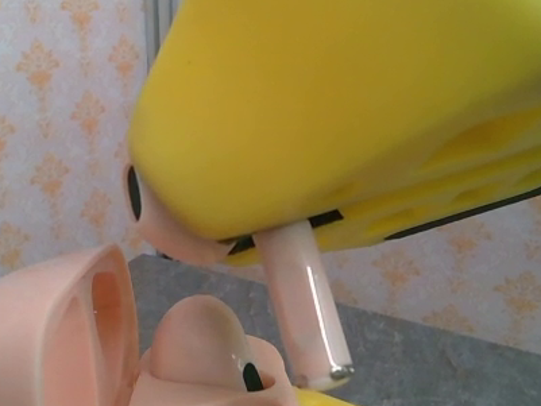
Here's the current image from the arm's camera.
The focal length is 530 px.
the surface at x=359, y=256 camera distance: 70.6 cm
the lid at pixel x=16, y=393 z-depth: 4.5 cm
measured distance the lid at pixel x=16, y=393 to the surface at x=359, y=256: 67.8 cm
point-to-point distance the surface at x=224, y=281–the surface at x=339, y=85: 67.6 cm
sensor-to-surface at x=115, y=359 distance: 7.4 cm
